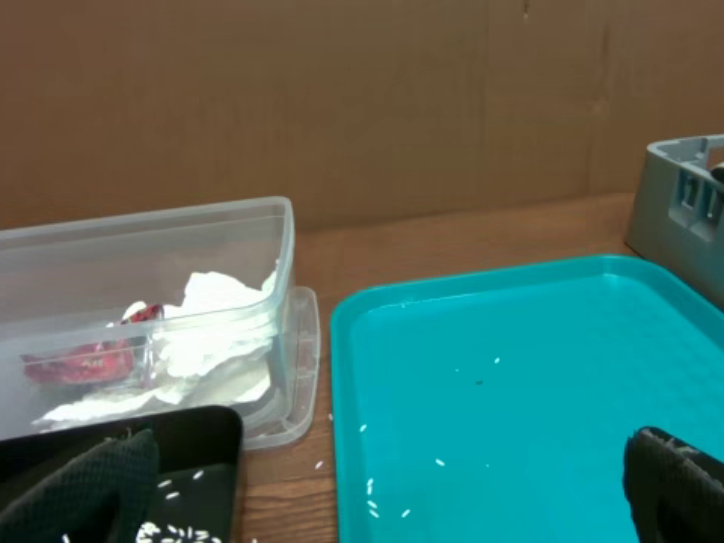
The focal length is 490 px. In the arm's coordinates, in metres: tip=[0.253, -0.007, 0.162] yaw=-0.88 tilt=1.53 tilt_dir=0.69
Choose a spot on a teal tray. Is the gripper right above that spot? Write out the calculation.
Teal tray: at (507, 368)
Going straight down, the gripper lands: below the picture
Error right in the picture ≈ 0.073 m
Error up in the picture ≈ 0.219 m
Picture right, in the arm's axes = (cos(yaw), sin(yaw)) = (cos(-0.88), sin(-0.88)) = (0.637, -0.771)
Picture up, in the arm's axes = (-sin(yaw), cos(yaw)) = (0.771, 0.637)
Move = error right × picture right + error up × picture up = 0.073 × (0.637, -0.771) + 0.219 × (0.771, 0.637) = (0.215, 0.083) m
Target = tip + move = (0.253, -0.007) + (0.215, 0.083) = (0.468, 0.076) m
Length of the move = √(0.215² + 0.083²) = 0.230 m
Lined up (within 0.02 m)? 0.230 ≥ 0.02, so no
